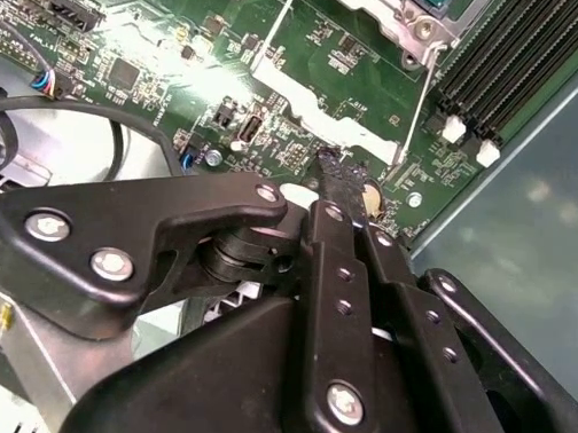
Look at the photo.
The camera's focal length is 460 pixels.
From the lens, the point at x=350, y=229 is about 12.0 centimetres away.
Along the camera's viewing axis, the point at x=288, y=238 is 11.3 centimetres out.
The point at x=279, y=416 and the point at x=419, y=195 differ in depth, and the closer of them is the point at x=279, y=416.
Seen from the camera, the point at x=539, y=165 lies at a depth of 19.0 centimetres.
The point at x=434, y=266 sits 22.0 centimetres from the camera.
